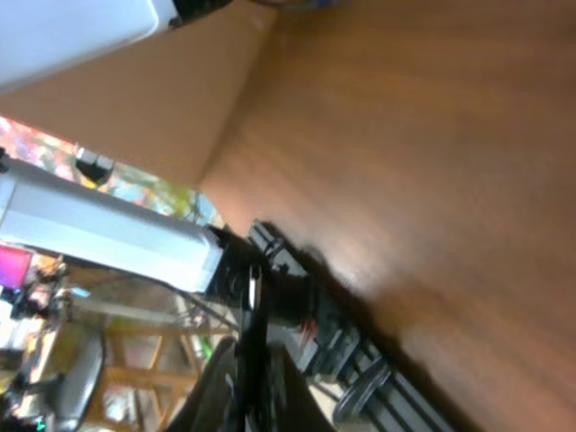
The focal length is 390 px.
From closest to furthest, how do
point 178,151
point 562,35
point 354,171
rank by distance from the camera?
point 562,35
point 354,171
point 178,151

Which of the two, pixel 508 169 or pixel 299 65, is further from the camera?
pixel 299 65

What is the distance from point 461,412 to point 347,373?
0.354ft

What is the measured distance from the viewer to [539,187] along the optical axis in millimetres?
329

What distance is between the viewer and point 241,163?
0.781 metres

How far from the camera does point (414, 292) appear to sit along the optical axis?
1.279 feet

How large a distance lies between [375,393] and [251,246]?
0.182m

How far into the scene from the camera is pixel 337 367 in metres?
0.399

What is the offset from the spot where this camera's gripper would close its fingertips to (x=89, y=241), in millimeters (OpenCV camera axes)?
(-154, -14, 210)

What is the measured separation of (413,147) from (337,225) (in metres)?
0.131

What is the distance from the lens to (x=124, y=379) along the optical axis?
1.642 m

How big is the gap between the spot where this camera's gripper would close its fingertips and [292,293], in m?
0.352

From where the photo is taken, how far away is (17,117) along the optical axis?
0.711 meters

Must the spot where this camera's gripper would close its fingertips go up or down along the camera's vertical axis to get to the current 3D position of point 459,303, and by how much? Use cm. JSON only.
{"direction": "down", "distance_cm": 4.2}

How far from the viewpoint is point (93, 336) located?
1762 millimetres

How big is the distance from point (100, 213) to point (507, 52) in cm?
40.3

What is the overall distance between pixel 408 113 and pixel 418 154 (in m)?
0.060

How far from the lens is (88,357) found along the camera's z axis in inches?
64.88

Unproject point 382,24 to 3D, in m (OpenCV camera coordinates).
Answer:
(0.131, -0.269, 0.554)

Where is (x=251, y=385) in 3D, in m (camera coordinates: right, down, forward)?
(-0.008, 0.036, 0.082)

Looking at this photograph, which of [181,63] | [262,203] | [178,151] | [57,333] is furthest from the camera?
[57,333]

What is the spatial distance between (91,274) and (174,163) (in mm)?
1758

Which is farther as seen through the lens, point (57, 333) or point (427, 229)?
point (57, 333)

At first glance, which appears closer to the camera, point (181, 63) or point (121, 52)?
point (121, 52)

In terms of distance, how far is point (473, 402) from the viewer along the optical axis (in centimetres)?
31.9

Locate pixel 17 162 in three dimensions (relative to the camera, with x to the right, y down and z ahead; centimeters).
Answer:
(-20.3, -4.0, 27.7)

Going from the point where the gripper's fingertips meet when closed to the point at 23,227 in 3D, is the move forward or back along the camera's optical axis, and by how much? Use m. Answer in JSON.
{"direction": "forward", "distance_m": 0.181}
